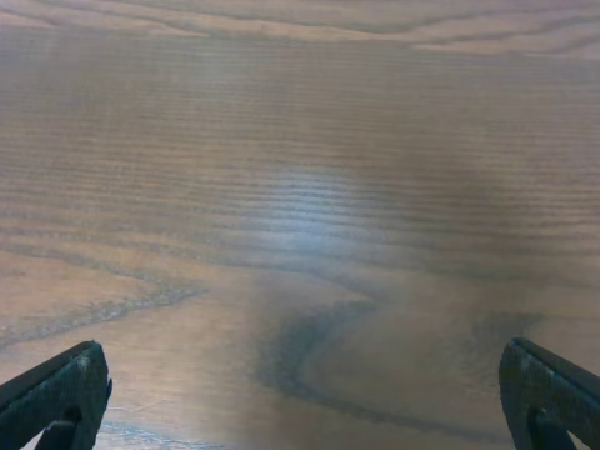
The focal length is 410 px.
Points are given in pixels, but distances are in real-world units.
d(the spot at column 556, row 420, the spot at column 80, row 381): 95 millimetres.
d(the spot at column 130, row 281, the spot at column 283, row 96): 140 millimetres.
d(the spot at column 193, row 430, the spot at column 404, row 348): 95 millimetres.
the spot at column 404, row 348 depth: 180 millimetres.
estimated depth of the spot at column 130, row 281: 192 millimetres.
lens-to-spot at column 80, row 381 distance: 84 millimetres.
